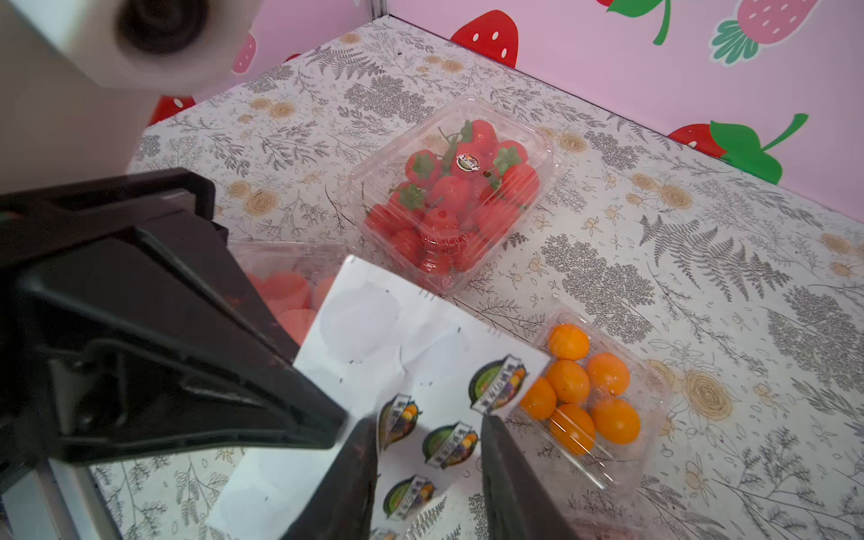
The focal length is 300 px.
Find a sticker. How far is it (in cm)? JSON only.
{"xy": [496, 383], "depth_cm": 10.1}
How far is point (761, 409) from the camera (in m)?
0.265
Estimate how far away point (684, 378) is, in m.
0.277
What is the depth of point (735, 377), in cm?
27.9
